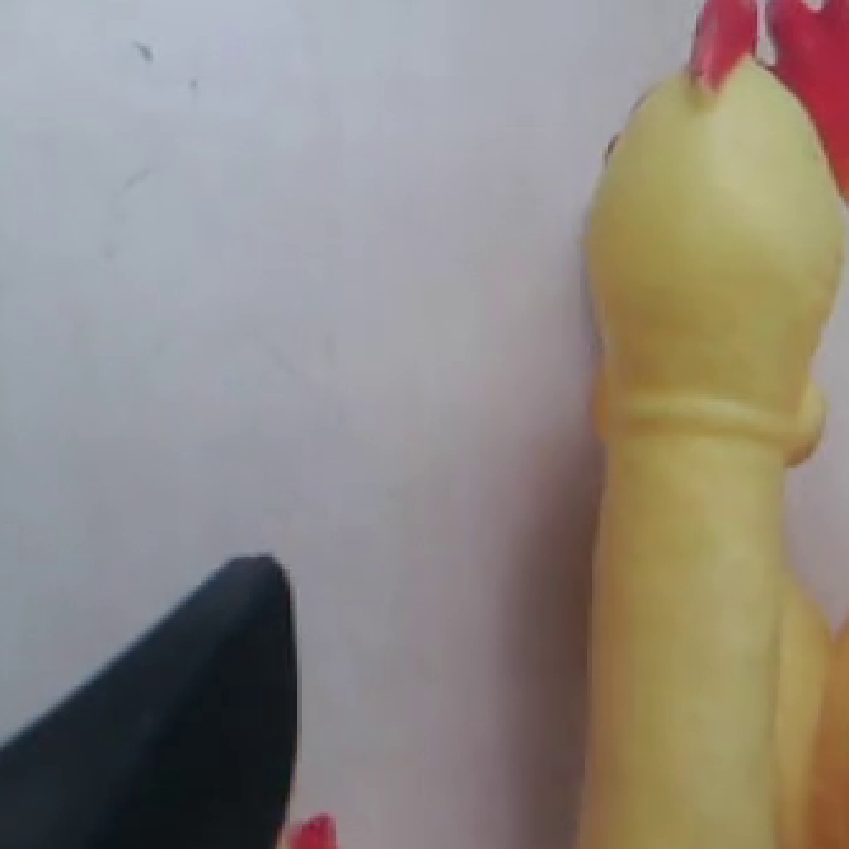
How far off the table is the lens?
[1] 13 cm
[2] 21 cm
[2]

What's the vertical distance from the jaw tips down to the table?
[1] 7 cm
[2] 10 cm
[2]

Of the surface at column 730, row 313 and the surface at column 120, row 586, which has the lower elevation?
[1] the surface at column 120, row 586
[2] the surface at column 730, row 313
[1]

